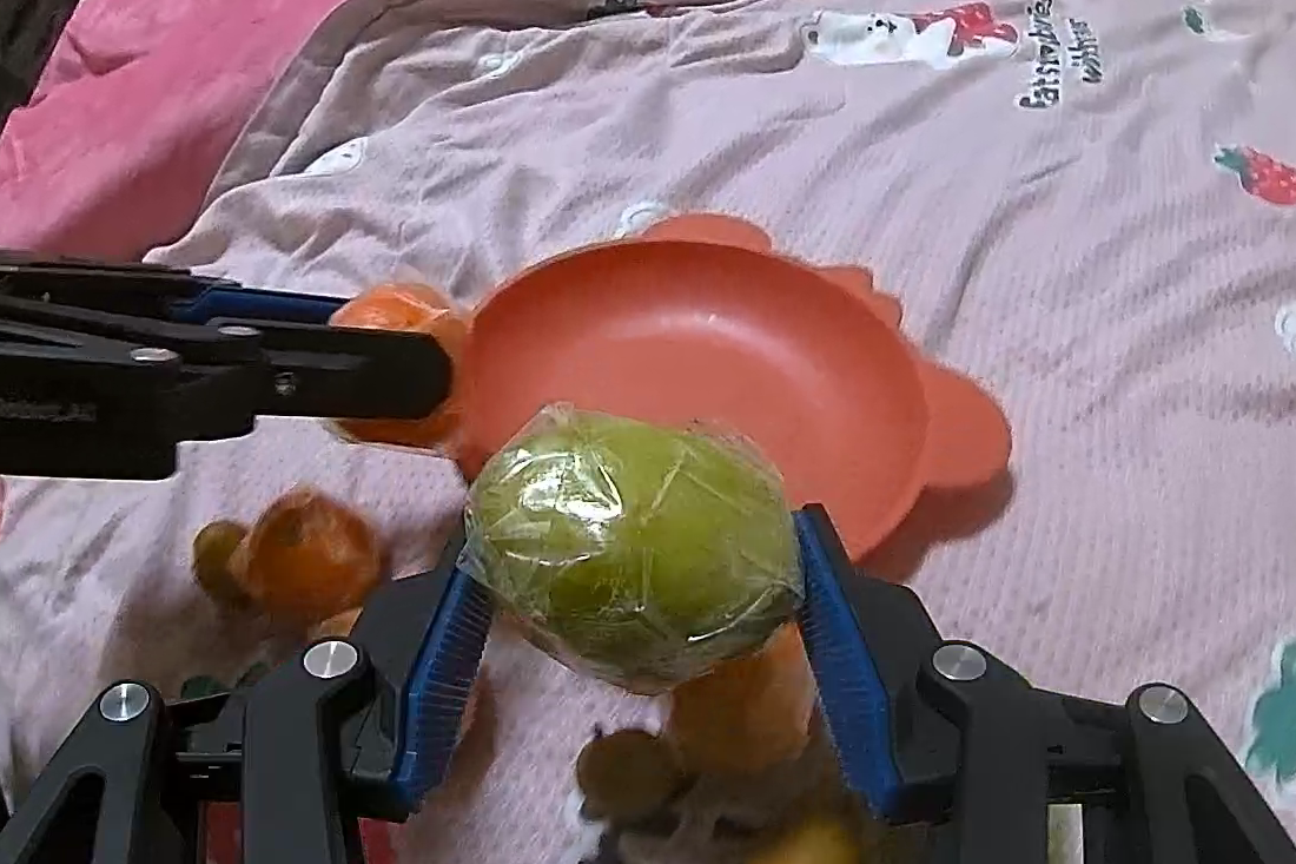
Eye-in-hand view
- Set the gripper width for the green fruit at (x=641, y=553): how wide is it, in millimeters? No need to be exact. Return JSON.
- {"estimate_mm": 48}
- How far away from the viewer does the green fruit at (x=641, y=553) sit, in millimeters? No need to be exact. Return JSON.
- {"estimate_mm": 91}
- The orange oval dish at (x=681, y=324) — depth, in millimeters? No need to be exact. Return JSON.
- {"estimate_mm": 252}
